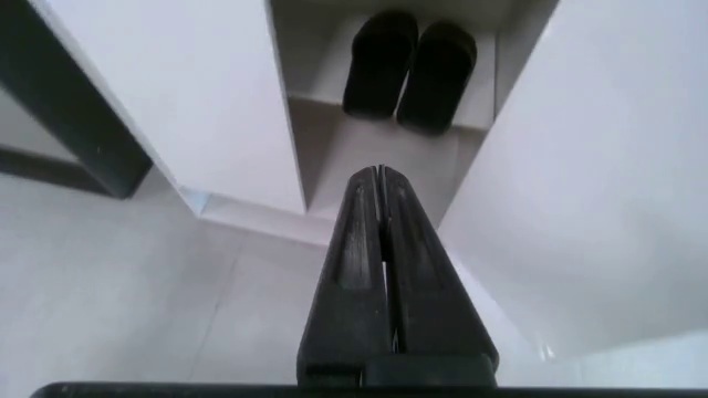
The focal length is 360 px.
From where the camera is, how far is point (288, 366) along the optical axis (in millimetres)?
630

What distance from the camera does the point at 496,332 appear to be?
64.6cm

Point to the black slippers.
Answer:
(436, 80)

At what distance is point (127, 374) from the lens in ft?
2.066

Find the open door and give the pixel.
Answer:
(597, 165)

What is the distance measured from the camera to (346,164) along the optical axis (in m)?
0.669

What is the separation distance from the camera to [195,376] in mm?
624

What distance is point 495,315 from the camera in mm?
659
